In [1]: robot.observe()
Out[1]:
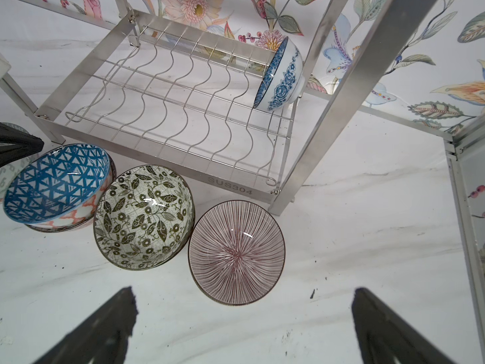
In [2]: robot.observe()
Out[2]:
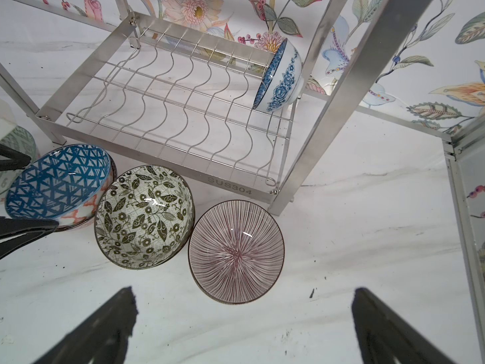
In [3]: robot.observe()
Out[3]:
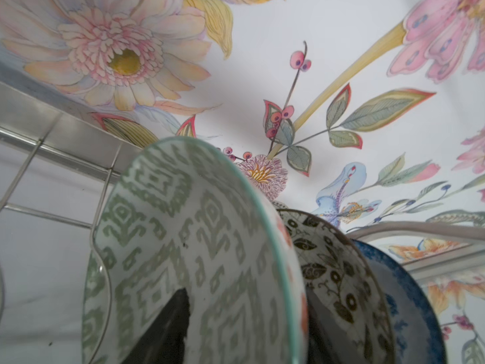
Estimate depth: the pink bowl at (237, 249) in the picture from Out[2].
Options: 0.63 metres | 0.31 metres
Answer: 0.31 metres
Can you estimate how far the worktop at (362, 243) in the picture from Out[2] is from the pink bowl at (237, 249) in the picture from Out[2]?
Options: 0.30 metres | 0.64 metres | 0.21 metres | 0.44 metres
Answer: 0.21 metres
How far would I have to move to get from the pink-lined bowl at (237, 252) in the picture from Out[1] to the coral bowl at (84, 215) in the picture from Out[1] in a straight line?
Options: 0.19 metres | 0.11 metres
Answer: 0.19 metres
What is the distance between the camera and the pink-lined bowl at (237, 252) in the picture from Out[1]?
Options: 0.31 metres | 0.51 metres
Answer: 0.31 metres
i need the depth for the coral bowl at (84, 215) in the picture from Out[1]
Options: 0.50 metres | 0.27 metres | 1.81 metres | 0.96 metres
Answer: 0.27 metres
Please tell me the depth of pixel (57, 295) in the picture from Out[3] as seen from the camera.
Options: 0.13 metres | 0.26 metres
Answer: 0.13 metres
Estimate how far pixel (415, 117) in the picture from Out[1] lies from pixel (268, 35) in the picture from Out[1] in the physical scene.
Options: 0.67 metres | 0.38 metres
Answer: 0.38 metres
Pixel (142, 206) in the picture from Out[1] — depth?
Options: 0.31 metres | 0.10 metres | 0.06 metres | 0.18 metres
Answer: 0.31 metres
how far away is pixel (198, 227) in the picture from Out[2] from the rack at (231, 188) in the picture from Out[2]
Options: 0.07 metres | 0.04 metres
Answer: 0.07 metres
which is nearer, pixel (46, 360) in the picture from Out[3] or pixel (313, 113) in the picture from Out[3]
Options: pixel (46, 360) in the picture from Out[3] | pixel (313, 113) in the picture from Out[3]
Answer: pixel (46, 360) in the picture from Out[3]
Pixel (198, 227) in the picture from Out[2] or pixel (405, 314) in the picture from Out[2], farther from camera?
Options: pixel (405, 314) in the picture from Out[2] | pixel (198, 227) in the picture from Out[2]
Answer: pixel (405, 314) in the picture from Out[2]
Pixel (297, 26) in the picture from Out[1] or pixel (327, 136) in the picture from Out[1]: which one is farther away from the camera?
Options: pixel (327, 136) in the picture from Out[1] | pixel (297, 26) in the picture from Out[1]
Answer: pixel (297, 26) in the picture from Out[1]
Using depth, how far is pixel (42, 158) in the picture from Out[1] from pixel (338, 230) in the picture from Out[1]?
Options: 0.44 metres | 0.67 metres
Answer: 0.44 metres
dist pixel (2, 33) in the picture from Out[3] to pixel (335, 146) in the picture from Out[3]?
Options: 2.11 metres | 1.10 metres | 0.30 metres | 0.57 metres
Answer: 0.30 metres
